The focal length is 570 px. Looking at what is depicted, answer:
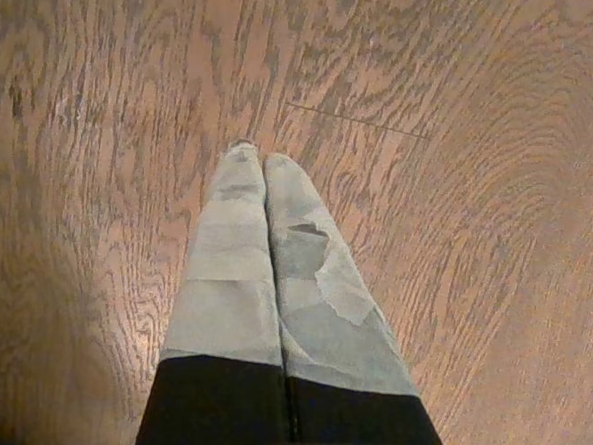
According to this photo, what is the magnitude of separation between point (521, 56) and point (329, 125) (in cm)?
17.6

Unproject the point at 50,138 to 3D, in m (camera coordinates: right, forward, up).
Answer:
(-0.221, 0.485, 0.075)

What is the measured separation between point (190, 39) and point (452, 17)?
22.4 cm

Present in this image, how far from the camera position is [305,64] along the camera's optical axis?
0.499m

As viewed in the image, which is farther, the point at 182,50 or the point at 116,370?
the point at 116,370

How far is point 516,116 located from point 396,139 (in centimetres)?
11.0

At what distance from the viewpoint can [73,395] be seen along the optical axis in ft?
1.890

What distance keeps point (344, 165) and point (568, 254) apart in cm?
24.5

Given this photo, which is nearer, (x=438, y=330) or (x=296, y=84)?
(x=296, y=84)

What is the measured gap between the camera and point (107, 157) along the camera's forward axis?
0.499m

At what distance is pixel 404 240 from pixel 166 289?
236 mm

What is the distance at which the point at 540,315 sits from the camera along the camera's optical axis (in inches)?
24.58

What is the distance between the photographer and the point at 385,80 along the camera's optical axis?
516mm

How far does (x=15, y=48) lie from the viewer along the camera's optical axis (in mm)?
454

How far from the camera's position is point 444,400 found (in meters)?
0.645

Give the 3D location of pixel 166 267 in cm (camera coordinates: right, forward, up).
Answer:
(-12.6, 54.5, -4.4)

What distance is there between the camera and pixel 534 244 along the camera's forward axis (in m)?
0.596

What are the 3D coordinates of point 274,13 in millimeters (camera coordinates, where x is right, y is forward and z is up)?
(-19, 480, 177)

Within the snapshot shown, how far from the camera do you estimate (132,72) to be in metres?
0.477

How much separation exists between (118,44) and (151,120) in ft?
0.235

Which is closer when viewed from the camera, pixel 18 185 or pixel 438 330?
pixel 18 185
